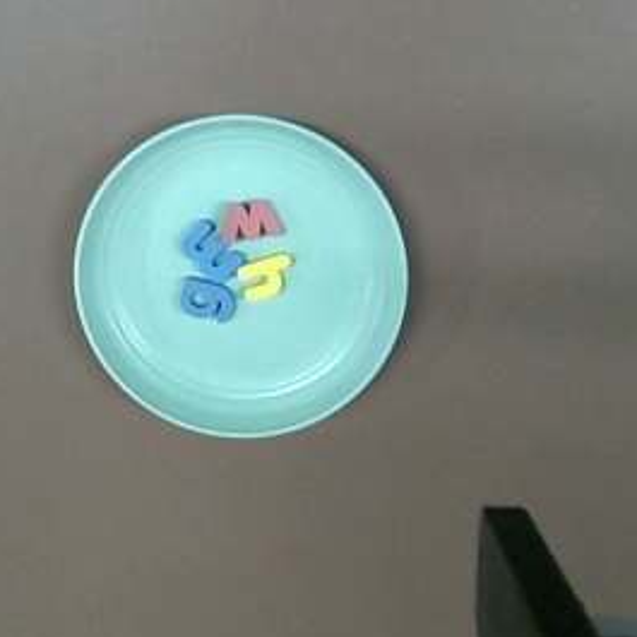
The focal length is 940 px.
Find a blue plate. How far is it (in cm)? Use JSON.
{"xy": [260, 347], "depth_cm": 58.4}
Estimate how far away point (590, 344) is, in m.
0.583
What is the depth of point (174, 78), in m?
0.562
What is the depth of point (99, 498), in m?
0.614
